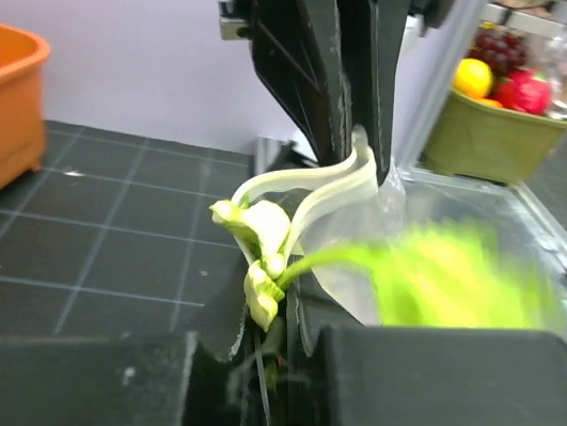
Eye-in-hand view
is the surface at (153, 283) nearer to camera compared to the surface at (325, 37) No
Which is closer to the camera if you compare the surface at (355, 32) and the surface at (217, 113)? The surface at (355, 32) is the nearer one.
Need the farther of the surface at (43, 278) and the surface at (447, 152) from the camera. The surface at (447, 152) is farther.
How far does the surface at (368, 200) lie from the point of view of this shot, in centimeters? It's about 16.0 centimeters away.
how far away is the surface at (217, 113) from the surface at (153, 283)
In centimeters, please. roughly 36.4 centimeters
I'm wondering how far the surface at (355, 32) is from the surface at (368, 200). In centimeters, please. 6.4 centimeters or so.
